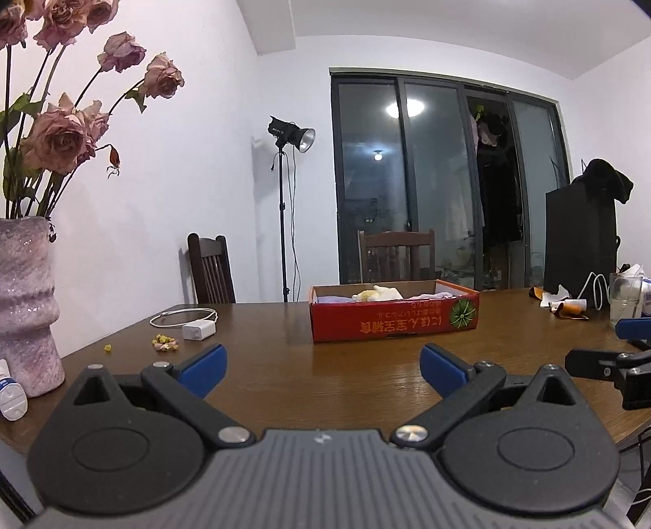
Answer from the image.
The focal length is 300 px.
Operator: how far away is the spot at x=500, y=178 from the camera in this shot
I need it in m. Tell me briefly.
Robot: The depth is 2.30 meters.
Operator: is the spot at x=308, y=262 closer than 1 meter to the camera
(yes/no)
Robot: no
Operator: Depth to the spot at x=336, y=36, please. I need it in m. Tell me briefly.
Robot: About 2.03 meters from the camera.
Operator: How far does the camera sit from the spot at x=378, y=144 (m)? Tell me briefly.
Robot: 2.25 meters, roughly.
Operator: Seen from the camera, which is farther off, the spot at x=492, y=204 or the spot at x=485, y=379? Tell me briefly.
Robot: The spot at x=492, y=204 is deeper.
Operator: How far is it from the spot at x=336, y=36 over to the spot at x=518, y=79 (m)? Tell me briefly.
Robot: approx 1.75 meters
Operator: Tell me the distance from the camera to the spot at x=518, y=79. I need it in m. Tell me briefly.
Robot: That's 2.01 meters.
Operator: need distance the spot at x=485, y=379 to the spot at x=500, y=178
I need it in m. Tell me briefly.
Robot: It's about 2.83 meters.
